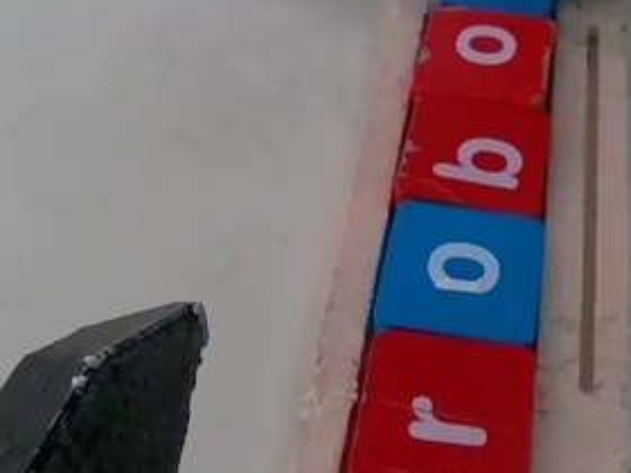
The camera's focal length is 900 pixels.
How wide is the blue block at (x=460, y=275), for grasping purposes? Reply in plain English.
To fit around the blue block at (x=460, y=275), the fingers should spread 32 millimeters.
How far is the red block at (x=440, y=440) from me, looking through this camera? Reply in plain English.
The camera depth at the red block at (x=440, y=440) is 161 millimeters.
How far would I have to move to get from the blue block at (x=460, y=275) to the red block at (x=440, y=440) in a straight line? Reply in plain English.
The segment joining the blue block at (x=460, y=275) and the red block at (x=440, y=440) has a length of 36 millimeters.
